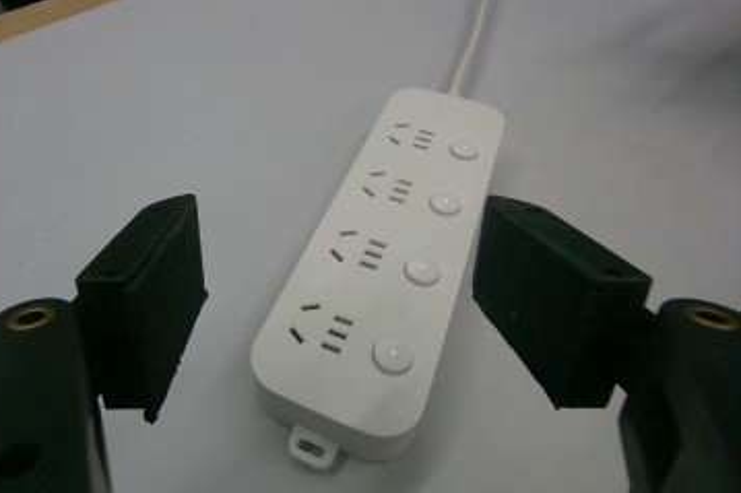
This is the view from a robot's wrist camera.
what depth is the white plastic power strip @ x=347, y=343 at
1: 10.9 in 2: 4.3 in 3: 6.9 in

3

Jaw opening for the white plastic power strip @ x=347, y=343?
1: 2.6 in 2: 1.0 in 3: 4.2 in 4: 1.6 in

1

